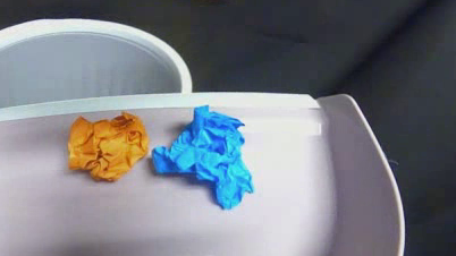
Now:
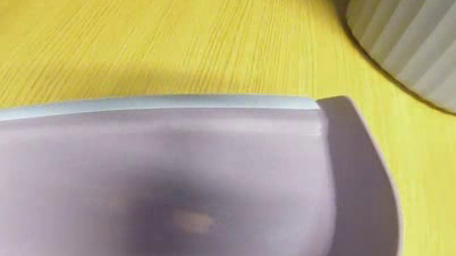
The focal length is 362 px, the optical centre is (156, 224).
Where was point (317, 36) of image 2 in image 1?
out of view
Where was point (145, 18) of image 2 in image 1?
out of view
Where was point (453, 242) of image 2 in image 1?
out of view
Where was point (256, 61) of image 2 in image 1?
out of view
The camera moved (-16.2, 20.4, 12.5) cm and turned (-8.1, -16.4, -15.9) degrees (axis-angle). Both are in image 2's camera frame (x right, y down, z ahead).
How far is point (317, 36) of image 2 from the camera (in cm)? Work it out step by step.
In image 1: out of view, so can't triangulate
Depth: about 23.6 cm
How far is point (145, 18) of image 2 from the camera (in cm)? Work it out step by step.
In image 1: out of view, so can't triangulate
Depth: about 24.6 cm
